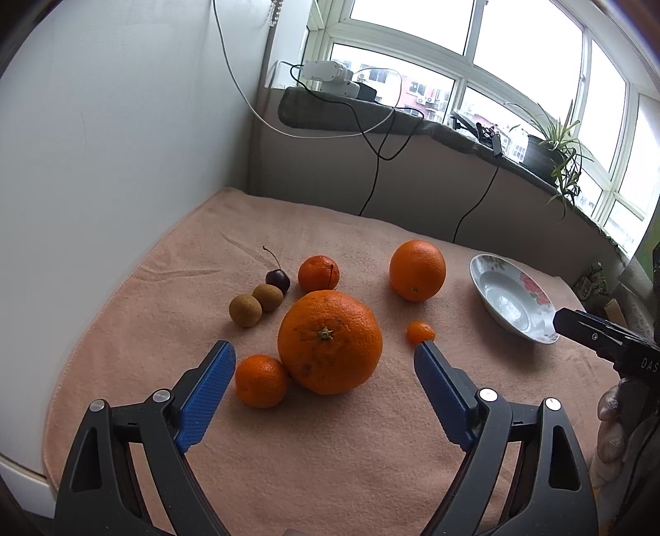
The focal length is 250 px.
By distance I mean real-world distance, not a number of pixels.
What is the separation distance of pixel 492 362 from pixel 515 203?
0.484 meters

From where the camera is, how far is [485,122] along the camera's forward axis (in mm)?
974

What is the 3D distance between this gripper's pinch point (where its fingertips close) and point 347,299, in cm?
4.7

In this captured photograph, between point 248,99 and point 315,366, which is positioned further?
point 248,99

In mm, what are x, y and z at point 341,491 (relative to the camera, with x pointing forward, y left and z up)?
(116, -11, -137)

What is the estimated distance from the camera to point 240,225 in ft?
1.062

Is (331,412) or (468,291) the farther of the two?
(468,291)

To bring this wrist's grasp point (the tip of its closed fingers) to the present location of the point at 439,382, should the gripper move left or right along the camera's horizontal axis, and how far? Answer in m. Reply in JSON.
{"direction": "right", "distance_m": 0.043}

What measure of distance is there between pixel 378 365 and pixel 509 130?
1.515 meters

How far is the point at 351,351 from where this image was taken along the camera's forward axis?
0.495 feet

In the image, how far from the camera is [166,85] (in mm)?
161

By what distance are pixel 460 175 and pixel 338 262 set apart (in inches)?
15.10

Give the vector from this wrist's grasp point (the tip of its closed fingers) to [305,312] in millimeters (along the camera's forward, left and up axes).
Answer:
(32, 12, 10)

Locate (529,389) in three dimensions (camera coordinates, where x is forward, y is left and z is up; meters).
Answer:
(0.190, -0.227, -0.128)

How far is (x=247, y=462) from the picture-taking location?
0.120 m

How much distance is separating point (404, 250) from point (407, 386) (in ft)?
0.465

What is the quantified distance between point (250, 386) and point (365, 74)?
1336 millimetres

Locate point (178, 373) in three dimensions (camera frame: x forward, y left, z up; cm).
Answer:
(15.5, 10.9, -7.4)

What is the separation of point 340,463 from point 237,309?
139 millimetres

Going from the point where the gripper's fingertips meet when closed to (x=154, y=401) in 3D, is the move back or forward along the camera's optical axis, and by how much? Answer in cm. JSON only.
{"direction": "back", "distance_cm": 6.9}

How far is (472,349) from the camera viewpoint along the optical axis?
0.232 meters

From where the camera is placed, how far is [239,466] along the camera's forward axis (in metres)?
0.117

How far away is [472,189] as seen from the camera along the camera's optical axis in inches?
18.97

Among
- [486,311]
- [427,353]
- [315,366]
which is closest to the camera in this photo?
[427,353]

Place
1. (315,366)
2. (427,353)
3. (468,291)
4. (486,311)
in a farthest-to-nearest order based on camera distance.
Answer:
(468,291)
(486,311)
(315,366)
(427,353)

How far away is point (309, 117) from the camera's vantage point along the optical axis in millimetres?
432

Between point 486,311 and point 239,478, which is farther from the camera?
point 486,311
